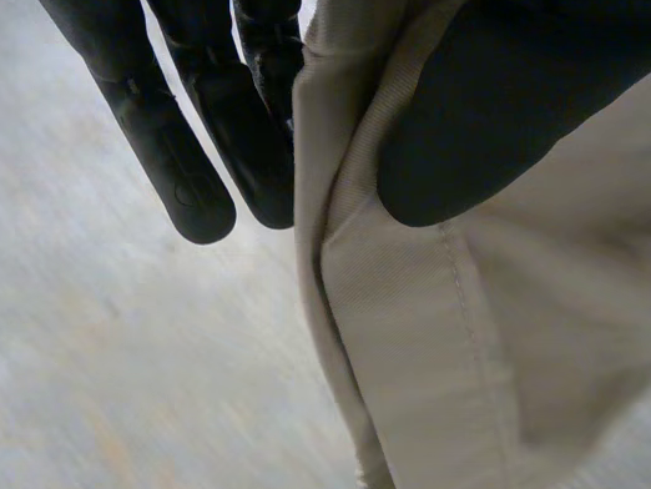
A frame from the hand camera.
Query: Estimate the distance between the camera and pixel [610, 459]. Roughly is fine. Spell it out.
Result: nineteen inches
Query: How far does pixel [272, 482] lie from the point of view of this shot? Roughly is fine. Spell it out.
Result: twenty inches
Query: Using depth, how far is pixel [40, 351] from pixel [36, 129]? Roughly is fine. Spell it out.
Result: fourteen inches
Query: i need the depth for pixel [51, 443]
Roughly is fine. Spell it out.
Result: twenty-one inches
Query: Depth to pixel [36, 129], please. Roughly is fine. Spell it out.
Result: thirty inches
Query: What distance separates pixel [580, 483] from the camera? Roughly is fine. Spell it out.
Result: nineteen inches
Query: the depth at pixel [293, 374]? Roughly is fine. Spell it out.
Result: twenty-two inches
